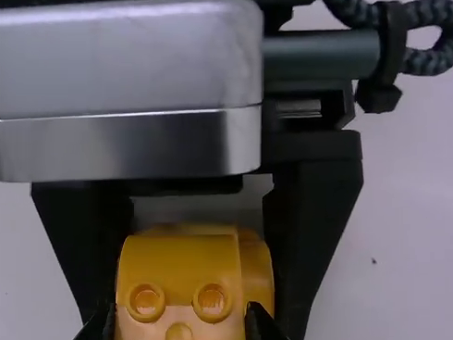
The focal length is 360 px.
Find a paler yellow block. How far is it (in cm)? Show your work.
Location: (189, 278)
Endpoints: (116, 314), (243, 323)
Size in the image = sqrt((243 - 116)^2 + (323 - 314)^2) = 127 px
Actual size ≈ 3.1 cm
Distance = focal length * actual size / size in the image = 360 * 3.1 / 127 = 8.8 cm
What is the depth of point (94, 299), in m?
0.12
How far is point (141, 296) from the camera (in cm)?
9.2
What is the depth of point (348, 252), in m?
0.16
